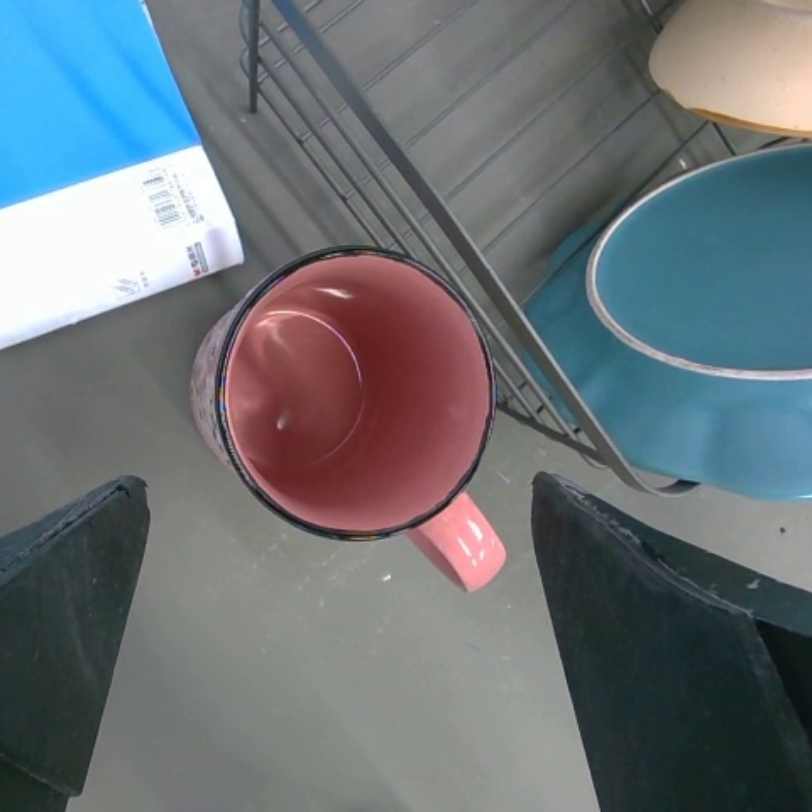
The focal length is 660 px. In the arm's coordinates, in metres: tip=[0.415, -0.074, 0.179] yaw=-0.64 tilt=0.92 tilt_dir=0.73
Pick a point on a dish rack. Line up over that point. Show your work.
Dish rack: pixel (528, 80)
Spot straight below the gripper: (256, 456)
Gap right in the picture ~ 0.139 m
Gap up in the picture ~ 0.188 m
Picture right, in the arm's axes = (cos(yaw), sin(yaw)) = (cos(-0.64), sin(-0.64)) = (0.802, -0.597)
Picture up, in the arm's axes = (-sin(yaw), cos(yaw)) = (0.597, 0.802)
Move = gap right * picture right + gap up * picture up = 0.139 * (0.802, -0.597) + 0.188 * (0.597, 0.802) = (0.224, 0.068) m
Goal = tip + move = (0.415, -0.074) + (0.224, 0.068) = (0.639, -0.006) m
Distance to move = sqrt(0.224**2 + 0.068**2) = 0.234 m
Lined up to begin with (within 0.02 m)? 0.234 >= 0.02, so no
